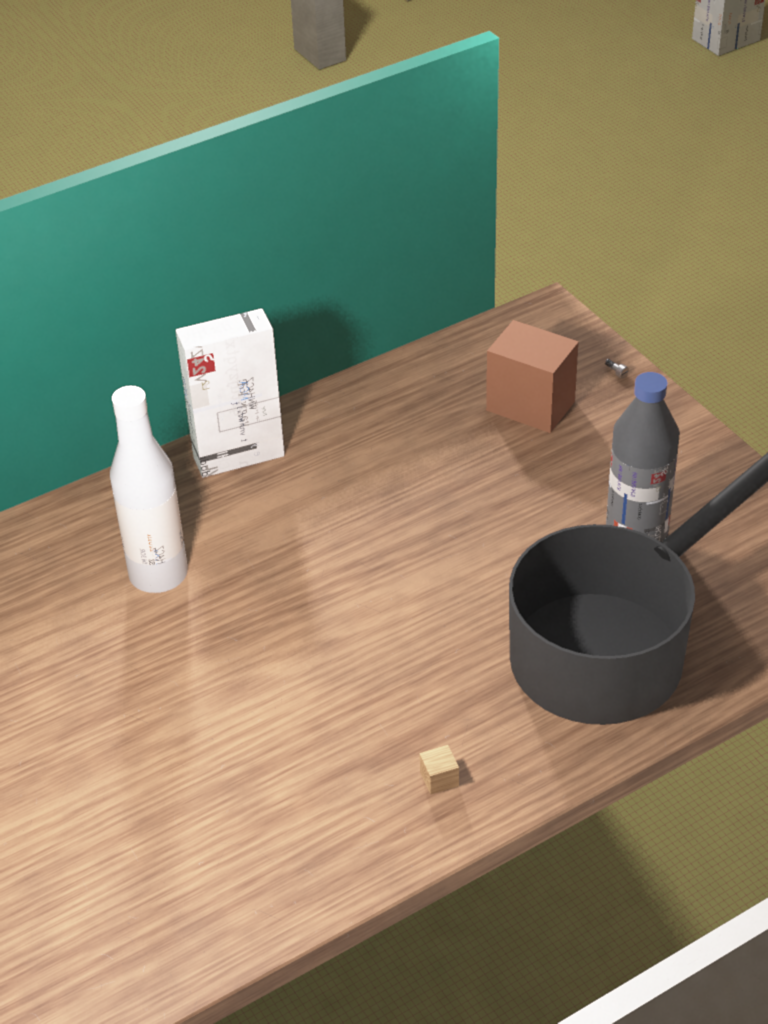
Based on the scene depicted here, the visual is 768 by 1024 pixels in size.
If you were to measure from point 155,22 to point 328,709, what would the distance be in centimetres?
295.7

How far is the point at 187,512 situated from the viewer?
1.861 m

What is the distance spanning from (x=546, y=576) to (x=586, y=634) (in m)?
0.068

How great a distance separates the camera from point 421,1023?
2.322 metres

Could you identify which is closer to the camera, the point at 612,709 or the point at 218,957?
the point at 218,957

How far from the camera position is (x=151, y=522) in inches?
67.42

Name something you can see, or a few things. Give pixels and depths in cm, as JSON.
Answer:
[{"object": "bolt", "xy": [619, 369], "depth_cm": 198.7}]

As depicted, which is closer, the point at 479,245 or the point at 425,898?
the point at 425,898

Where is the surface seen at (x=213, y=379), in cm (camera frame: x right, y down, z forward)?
(-17.4, -13.5, 181.5)

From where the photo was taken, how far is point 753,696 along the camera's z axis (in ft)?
5.447

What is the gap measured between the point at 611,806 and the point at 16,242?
4.014ft

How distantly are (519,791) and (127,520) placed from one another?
458 mm

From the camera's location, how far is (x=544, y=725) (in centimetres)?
164.3

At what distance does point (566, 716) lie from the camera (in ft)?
5.395

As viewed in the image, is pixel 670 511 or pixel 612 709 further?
pixel 670 511

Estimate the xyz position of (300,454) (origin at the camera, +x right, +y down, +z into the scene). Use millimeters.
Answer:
(-90, -62, 1921)

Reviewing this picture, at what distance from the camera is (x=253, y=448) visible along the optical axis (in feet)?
6.221

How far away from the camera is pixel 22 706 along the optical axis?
1678mm
